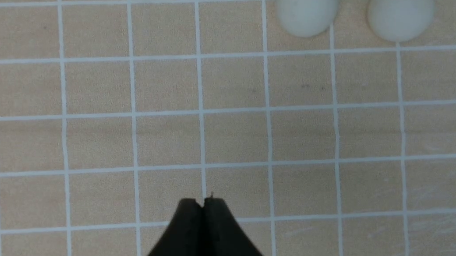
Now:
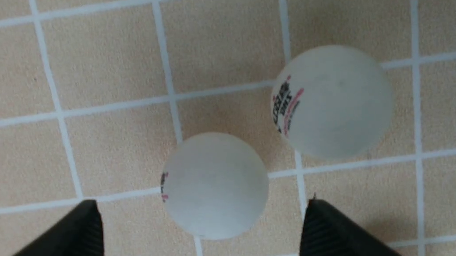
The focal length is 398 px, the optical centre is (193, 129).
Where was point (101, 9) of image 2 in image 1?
out of view
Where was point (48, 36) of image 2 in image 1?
out of view
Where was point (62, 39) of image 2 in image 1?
out of view
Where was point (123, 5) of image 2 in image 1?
out of view
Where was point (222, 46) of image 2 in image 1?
out of view
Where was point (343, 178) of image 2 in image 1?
out of view
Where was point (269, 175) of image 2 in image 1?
out of view
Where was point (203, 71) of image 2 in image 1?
out of view
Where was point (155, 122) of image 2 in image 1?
out of view
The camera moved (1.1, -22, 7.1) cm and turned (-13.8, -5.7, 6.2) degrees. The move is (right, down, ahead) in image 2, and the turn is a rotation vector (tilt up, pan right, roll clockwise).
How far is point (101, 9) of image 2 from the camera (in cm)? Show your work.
Same point in image 1: out of view, so can't triangulate
Depth by eye ~ 15.6 cm
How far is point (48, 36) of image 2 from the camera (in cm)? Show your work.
Same point in image 1: out of view, so can't triangulate
Depth by eye ~ 15.9 cm
